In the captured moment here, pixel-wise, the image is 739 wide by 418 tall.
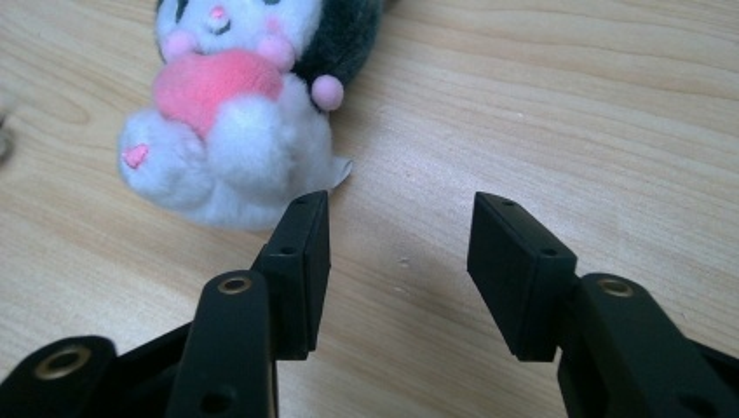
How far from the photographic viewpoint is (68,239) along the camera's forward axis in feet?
0.435

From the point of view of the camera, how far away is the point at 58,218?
0.135 metres

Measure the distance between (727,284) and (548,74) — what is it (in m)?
0.094

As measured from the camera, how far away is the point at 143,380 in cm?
6.2

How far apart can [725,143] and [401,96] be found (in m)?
0.120

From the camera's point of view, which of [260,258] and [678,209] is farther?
[678,209]

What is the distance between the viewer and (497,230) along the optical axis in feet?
0.275

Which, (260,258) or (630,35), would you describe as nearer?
(260,258)

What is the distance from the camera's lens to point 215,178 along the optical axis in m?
0.094

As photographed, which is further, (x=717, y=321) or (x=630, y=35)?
(x=630, y=35)

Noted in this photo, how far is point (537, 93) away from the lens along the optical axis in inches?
5.74

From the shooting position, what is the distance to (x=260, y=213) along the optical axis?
105 mm

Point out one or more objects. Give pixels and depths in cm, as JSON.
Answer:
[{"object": "plush toy", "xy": [236, 114], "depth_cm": 8.5}]

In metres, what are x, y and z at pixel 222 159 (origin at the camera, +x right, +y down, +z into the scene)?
(-0.033, -0.011, 0.086)

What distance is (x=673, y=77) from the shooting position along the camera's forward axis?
0.146 m

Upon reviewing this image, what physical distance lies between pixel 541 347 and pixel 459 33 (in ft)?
0.418

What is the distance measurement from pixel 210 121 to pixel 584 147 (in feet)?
0.416

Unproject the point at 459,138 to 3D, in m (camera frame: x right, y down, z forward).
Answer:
(0.034, -0.026, 0.141)
